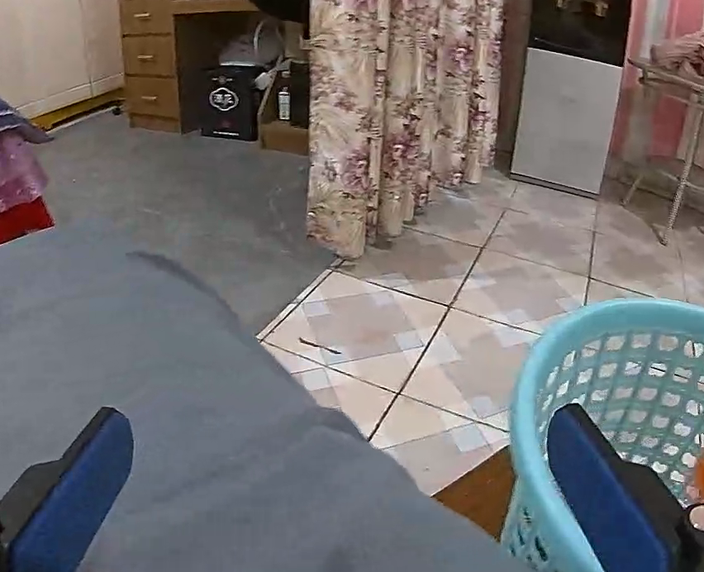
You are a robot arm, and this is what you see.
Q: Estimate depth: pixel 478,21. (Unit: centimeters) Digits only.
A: 129.9
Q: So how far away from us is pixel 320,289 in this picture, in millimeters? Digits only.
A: 1190
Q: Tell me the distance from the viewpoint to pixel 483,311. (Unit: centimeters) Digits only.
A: 114.2
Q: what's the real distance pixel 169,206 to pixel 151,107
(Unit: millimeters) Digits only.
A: 915
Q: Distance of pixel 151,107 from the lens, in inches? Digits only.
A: 85.2
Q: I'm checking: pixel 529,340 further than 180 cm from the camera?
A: No.
